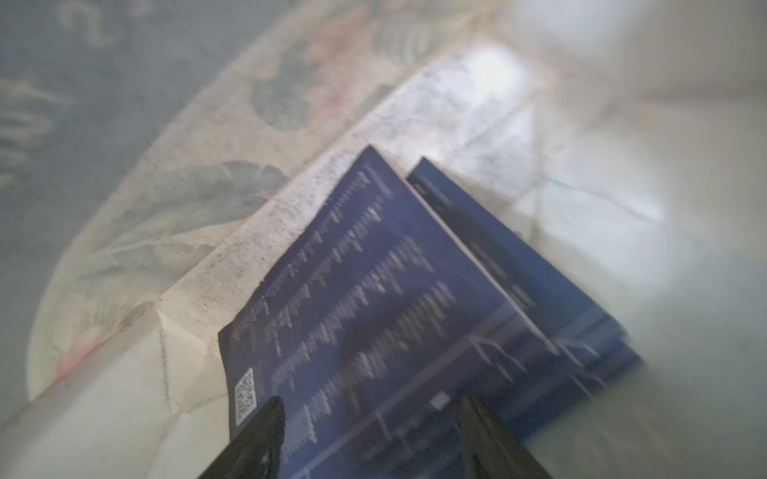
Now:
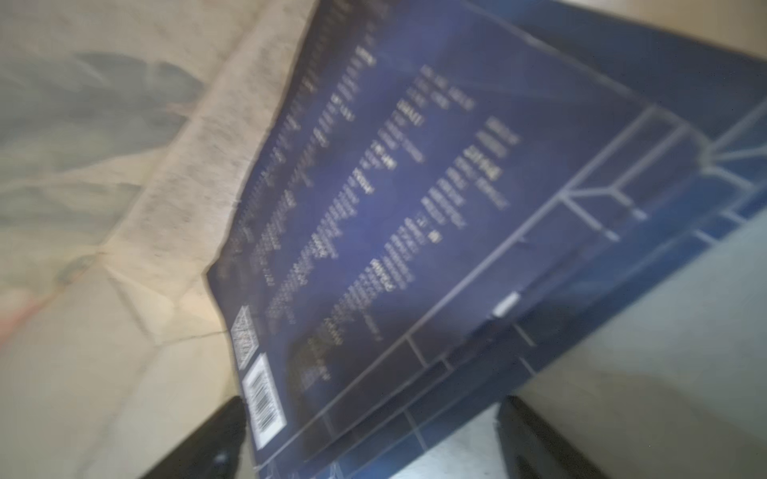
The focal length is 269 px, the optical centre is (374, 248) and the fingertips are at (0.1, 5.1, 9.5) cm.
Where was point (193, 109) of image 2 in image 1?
[273, 194]
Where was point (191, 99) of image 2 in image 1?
[275, 187]
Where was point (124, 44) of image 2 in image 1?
[252, 156]
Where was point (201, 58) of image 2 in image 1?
[293, 163]
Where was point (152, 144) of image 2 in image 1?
[236, 217]
